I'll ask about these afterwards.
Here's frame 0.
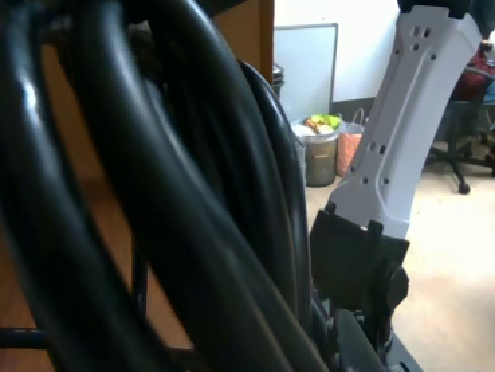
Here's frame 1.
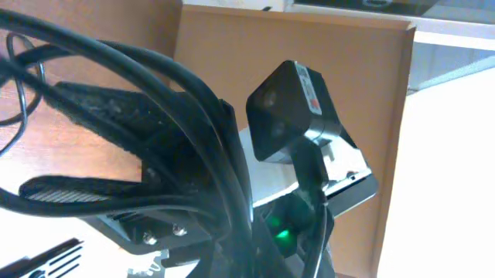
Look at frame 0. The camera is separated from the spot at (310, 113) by 8.2 ft.
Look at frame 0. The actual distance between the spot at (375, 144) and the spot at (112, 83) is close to 1.1 ft.
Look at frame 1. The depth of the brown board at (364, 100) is 2.8 ft.
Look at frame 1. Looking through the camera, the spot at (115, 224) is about 0.4 ft away.
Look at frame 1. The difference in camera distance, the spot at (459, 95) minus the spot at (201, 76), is 0.5 ft.
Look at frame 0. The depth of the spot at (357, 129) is 8.2 ft.
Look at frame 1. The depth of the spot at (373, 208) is 2.6 ft.
